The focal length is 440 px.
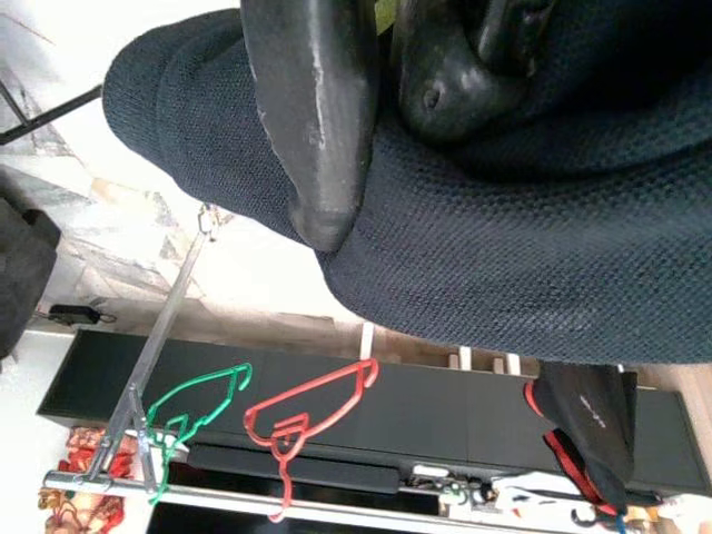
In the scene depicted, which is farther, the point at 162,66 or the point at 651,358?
the point at 162,66

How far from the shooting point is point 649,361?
0.081 m

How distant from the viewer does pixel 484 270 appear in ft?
0.226

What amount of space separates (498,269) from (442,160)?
0.019 meters

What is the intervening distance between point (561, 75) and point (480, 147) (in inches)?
0.58

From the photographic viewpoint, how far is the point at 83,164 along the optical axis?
3.720ft

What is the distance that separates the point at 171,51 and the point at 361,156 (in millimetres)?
89

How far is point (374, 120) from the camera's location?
63 millimetres

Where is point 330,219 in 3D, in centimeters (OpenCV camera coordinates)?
(-0.4, -1.0, 7.7)

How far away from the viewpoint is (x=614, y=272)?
0.212 ft

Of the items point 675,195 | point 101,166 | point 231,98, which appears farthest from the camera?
point 101,166

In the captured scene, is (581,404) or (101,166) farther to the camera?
(101,166)

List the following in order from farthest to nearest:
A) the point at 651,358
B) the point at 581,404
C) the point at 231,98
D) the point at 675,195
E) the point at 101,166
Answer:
1. the point at 101,166
2. the point at 581,404
3. the point at 231,98
4. the point at 651,358
5. the point at 675,195

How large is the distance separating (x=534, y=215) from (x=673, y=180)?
17 mm

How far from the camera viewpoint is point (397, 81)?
0.213ft

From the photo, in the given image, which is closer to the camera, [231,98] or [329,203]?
[329,203]

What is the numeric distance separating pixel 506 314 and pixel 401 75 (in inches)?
1.63

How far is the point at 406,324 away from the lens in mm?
85

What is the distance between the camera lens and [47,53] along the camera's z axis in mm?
926

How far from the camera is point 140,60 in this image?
0.125 meters

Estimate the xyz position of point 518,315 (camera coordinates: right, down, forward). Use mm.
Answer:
(27, 6, 74)

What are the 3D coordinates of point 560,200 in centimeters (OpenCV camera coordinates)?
(2.8, -1.1, 6.1)

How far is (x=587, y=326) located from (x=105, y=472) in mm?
962
